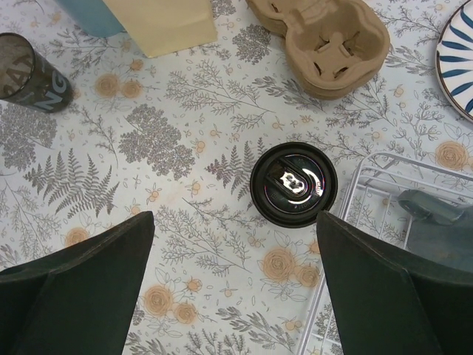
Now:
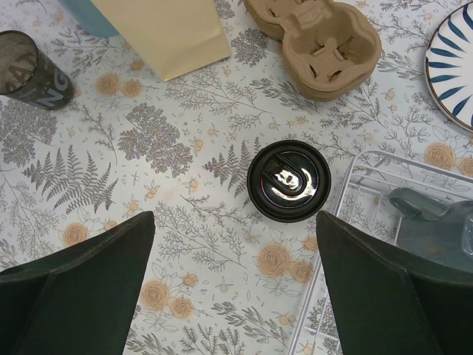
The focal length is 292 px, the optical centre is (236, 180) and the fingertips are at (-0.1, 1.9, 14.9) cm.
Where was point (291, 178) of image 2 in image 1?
[296, 182]
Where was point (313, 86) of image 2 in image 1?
[318, 85]
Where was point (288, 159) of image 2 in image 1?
[293, 162]
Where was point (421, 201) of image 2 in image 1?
[433, 204]
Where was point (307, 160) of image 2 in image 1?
[313, 163]
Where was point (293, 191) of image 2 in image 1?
[298, 196]
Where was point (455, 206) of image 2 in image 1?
[469, 210]
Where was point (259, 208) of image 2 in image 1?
[263, 213]
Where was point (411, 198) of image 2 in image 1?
[422, 201]
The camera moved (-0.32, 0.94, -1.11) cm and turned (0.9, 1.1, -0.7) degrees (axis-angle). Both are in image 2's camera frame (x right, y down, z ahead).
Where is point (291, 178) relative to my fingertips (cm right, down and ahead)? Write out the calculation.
Same point in image 1: (296, 182)
Lens distortion: small
With the camera's turn undone = (296, 182) rotated by (-0.9, -1.1, 0.7) degrees = (290, 187)
Disparity in y = 187 - 178 = 9 px, too small to triangulate
Depth by eye ~ 30.1 cm
Right of the camera = (x - centre x) * depth / focal length = (291 - 236) * 30.1 / 292 = 5.7 cm
Down from the camera = (y - centre y) * depth / focal length = (178 - 180) * 30.1 / 292 = -0.2 cm
Offset = (right, down, depth) - fingertips = (5.7, -0.2, 30.1) - (-0.1, 1.9, 14.9) = (5.8, -2.1, 15.2) cm
Is that point where the fingertips would close? no
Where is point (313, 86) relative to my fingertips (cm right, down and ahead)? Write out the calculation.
Same point in image 1: (318, 85)
Lens distortion: small
With the camera's turn undone = (318, 85) rotated by (-0.9, -1.1, 0.7) degrees = (313, 91)
Disparity in y = 91 - 86 = 5 px, too small to triangulate
Depth by eye ~ 34.8 cm
Right of the camera = (x - centre x) * depth / focal length = (313 - 236) * 34.8 / 292 = 9.2 cm
Down from the camera = (y - centre y) * depth / focal length = (86 - 180) * 34.8 / 292 = -11.2 cm
Offset = (right, down, depth) - fingertips = (9.2, -11.2, 34.8) - (-0.1, 1.9, 14.9) = (9.3, -13.1, 19.9) cm
Is that point where the fingertips would close? no
